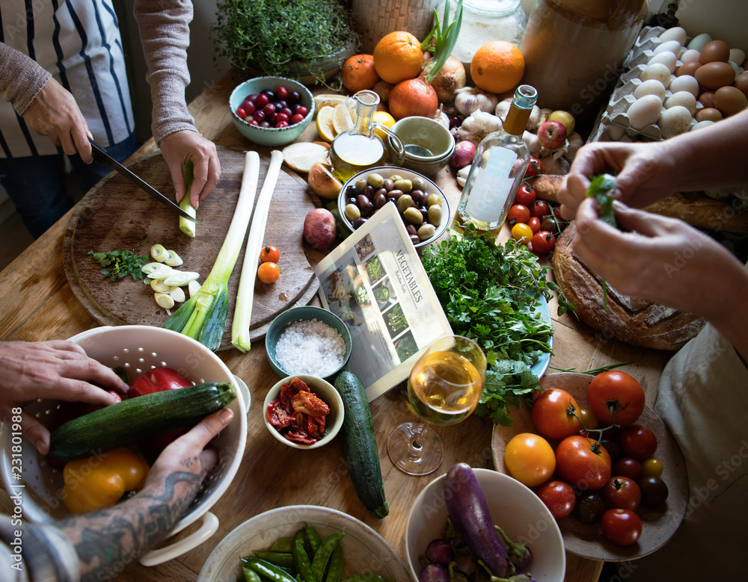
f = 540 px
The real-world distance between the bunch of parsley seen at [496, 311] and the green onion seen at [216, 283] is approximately 0.412 meters.
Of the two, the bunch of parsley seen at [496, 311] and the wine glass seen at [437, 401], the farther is the bunch of parsley.
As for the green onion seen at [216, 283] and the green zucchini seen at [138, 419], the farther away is the green onion.
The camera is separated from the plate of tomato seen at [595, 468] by 0.673 meters.
